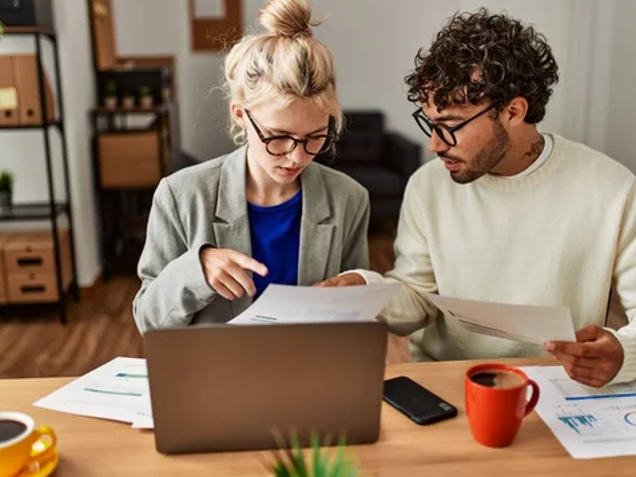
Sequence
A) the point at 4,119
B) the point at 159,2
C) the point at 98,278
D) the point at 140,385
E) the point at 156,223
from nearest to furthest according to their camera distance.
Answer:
the point at 140,385
the point at 156,223
the point at 4,119
the point at 98,278
the point at 159,2

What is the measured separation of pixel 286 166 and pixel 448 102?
351 millimetres

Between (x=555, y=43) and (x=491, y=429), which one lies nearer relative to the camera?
(x=491, y=429)

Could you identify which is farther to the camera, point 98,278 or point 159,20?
point 159,20

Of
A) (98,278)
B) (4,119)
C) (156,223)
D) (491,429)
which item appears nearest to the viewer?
(491,429)

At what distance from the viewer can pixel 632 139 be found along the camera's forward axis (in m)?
5.30

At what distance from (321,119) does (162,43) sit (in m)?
5.19

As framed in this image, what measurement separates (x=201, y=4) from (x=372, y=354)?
5.68 metres

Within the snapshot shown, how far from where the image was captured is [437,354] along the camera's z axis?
1.61 m

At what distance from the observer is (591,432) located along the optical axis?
110 centimetres

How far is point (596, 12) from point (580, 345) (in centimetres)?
464

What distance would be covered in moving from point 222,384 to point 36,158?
3.50 metres

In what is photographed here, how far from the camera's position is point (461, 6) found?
18.8ft

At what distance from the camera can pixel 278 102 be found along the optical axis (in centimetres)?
136

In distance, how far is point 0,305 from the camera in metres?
3.89

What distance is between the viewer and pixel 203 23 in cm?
622

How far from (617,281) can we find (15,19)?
3118mm

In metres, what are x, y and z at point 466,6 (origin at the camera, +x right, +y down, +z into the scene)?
(1.12, -1.75, 5.61)

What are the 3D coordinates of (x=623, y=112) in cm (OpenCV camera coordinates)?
(221, -91, 535)

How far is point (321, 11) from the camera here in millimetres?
6184

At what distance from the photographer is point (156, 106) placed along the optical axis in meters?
4.57

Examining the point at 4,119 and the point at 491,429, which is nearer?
the point at 491,429

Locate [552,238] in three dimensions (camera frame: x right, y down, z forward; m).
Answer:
(0.48, 0.00, 1.52)
